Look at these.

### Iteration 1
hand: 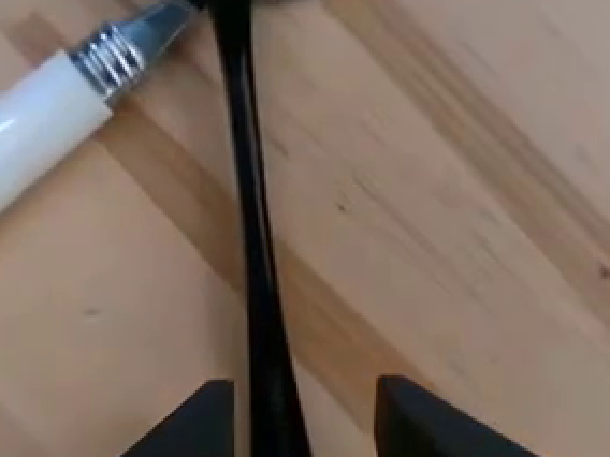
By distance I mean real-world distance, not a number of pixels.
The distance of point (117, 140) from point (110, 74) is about 0.01 meters.

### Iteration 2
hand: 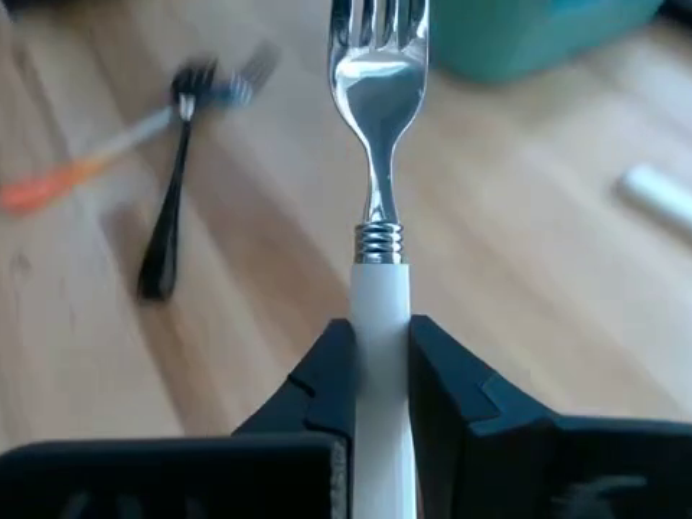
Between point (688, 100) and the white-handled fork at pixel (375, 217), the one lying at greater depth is point (688, 100).
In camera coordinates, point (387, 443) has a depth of 0.10 meters.
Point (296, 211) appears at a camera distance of 0.24 meters.

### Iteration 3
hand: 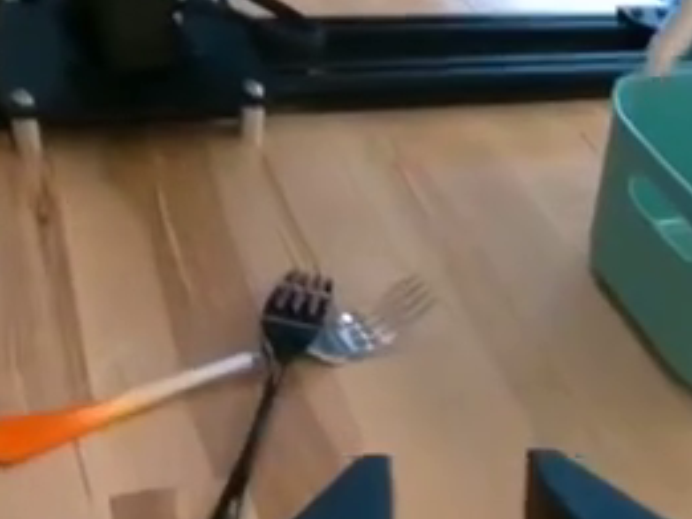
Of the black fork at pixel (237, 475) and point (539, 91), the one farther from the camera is point (539, 91).
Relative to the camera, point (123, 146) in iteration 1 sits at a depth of 0.12 meters.
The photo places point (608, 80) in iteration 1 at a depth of 0.13 meters.

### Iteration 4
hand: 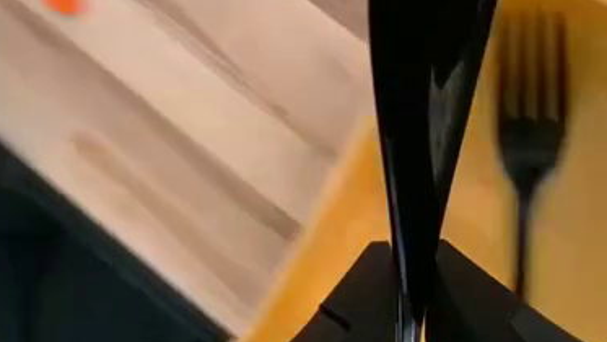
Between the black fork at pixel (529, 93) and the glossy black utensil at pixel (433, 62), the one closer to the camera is the glossy black utensil.
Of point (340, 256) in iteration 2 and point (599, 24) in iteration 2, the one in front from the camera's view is point (340, 256) in iteration 2.

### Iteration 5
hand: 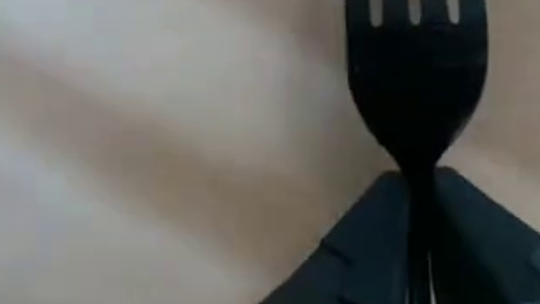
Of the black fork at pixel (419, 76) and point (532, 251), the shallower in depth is point (532, 251).

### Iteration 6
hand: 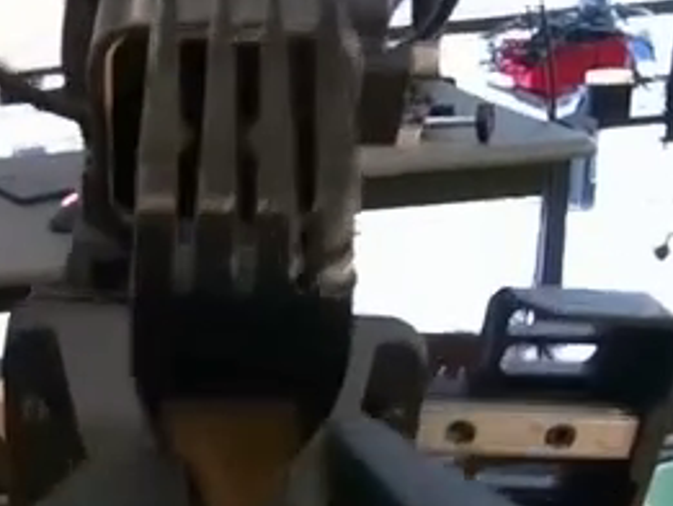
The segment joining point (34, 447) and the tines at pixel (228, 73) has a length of 0.08 meters.
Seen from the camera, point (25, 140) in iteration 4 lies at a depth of 0.32 meters.
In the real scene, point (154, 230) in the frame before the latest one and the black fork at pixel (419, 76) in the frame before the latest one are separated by 0.06 meters, point to point.
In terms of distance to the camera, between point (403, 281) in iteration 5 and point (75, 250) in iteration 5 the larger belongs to point (75, 250) in iteration 5.
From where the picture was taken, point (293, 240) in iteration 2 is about 0.23 meters away.
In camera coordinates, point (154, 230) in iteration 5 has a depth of 0.12 meters.
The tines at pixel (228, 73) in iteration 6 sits 0.10 meters from the camera.
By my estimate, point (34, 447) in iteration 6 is 0.14 meters from the camera.
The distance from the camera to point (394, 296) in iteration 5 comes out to 0.06 meters.
